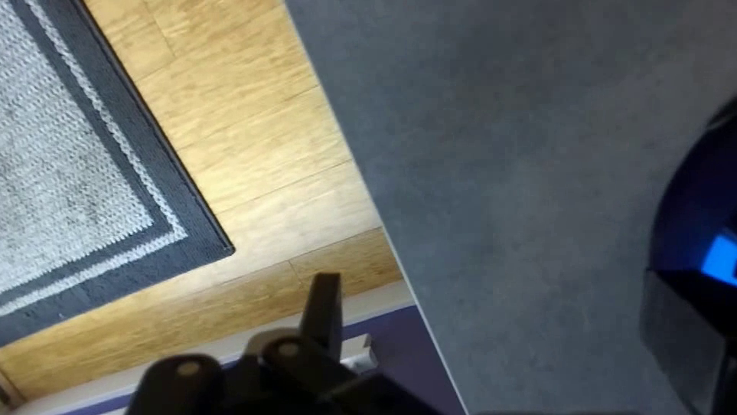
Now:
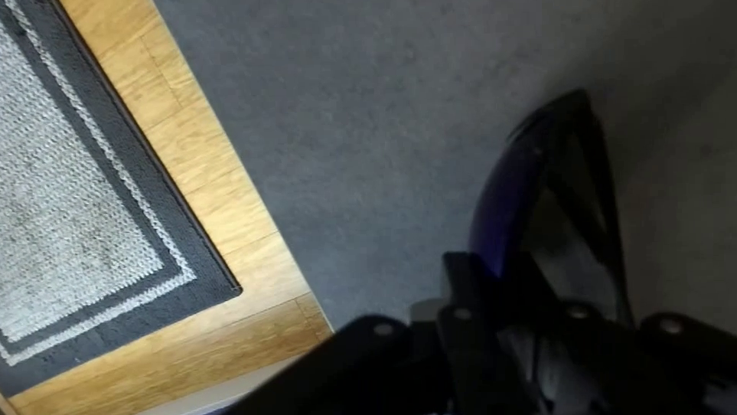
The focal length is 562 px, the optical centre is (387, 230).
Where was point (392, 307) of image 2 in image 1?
[491, 295]
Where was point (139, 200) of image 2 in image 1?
[128, 155]
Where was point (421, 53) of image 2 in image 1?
[562, 33]
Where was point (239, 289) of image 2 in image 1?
[231, 249]
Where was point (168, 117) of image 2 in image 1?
[161, 68]
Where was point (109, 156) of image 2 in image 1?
[96, 107]
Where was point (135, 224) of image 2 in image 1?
[123, 179]
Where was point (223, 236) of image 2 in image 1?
[216, 195]
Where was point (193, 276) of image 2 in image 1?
[184, 234]
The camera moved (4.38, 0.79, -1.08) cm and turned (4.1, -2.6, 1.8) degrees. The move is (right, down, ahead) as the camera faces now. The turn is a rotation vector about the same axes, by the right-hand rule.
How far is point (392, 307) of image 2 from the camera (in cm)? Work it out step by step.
Match in image 1: (491, 295)
Lens distortion: small
Without the rotation = (491, 295) rotated by (-4.1, 2.6, -1.8) degrees = (522, 333)
Parallax in x = 522 − 392 = 130 px
Pixels from centre = 522 − 387 = 135 px
Depth = (focal length × move right − pixels from centre × move ahead) / parallax = (562 × 4.38 − 135 × (-1.08)) / 130 = (2461.56 − (-145.8)) / 130 = 2607.36 / 130 = 20.1 cm
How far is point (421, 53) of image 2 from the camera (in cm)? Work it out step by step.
Match in image 1: (562, 33)
Lens distortion: small
Without the rotation = (562, 33) rotated by (-4.1, 2.6, -1.8) degrees = (580, 69)
Parallax in x = 580 − 421 = 159 px
Pixels from centre = 580 − 387 = 193 px
Depth = (focal length × move right − pixels from centre × move ahead) / parallax = (562 × 4.38 − 193 × (-1.08)) / 159 = (2461.56 − (-208.44)) / 159 = 2670 / 159 = 16.8 cm
